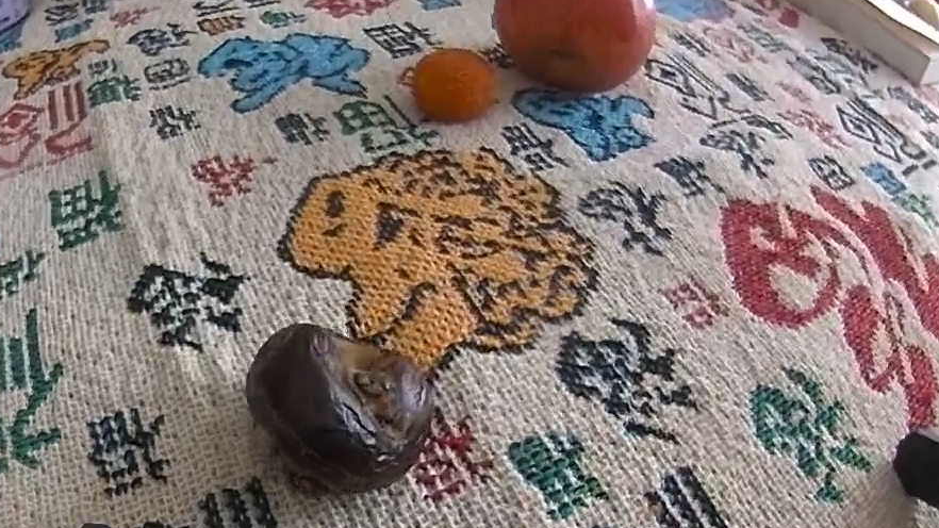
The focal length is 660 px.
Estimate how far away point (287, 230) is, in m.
0.20
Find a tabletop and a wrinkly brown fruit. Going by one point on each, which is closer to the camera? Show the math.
Tabletop: pixel (703, 306), depth ≈ 18.0 cm
Wrinkly brown fruit: pixel (340, 409), depth ≈ 12.4 cm
Depths: 12.4 < 18.0
Answer: wrinkly brown fruit
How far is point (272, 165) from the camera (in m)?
0.22
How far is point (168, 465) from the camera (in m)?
0.15
